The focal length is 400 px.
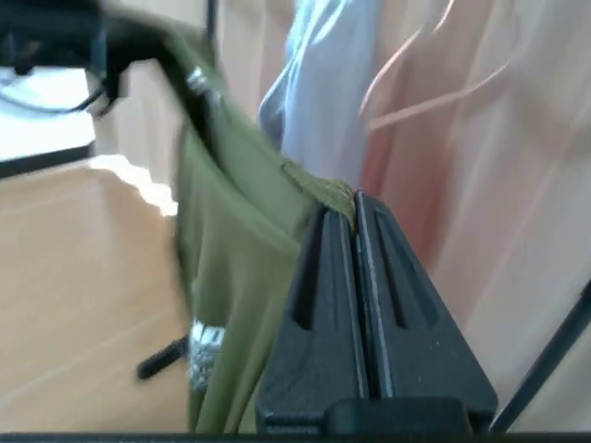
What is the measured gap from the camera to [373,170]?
86.8 centimetres

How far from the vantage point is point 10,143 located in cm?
179.8

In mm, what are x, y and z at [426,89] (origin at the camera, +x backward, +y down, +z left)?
(-733, -246, -244)

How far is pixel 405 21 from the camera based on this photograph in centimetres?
71.1

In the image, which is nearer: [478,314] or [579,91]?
[579,91]

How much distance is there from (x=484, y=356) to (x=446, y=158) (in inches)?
18.85

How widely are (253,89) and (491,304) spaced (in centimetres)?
74.3

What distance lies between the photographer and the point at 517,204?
0.715 m

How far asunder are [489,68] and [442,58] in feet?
0.271

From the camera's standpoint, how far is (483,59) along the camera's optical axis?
65.7 cm

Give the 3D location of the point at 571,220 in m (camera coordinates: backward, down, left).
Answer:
(-0.670, -0.001, -0.483)

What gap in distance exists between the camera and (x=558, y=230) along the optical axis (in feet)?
2.261

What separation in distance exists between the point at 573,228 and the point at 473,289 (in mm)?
242

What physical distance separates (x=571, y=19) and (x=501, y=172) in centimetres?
25.9

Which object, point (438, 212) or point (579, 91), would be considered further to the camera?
point (438, 212)

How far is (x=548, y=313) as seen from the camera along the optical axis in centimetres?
76.2

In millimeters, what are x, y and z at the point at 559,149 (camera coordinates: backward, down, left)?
(-636, -119, -437)

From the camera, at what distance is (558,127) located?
2.053 feet

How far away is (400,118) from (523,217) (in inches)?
11.74

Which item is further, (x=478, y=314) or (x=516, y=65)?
(x=478, y=314)

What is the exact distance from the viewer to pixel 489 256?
2.595 ft
